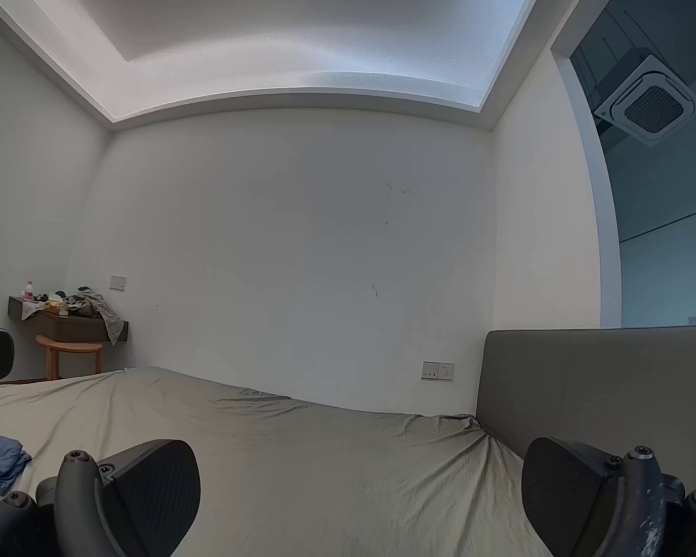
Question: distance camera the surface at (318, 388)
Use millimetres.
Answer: roughly 1469 millimetres

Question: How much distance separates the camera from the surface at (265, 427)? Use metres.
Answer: roughly 1.002 metres

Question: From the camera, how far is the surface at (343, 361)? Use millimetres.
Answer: roughly 1488 millimetres

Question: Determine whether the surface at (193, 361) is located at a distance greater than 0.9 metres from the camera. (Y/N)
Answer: Y

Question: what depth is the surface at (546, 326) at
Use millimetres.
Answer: roughly 947 millimetres

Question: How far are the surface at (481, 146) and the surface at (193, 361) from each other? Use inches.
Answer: roughly 90.5 inches

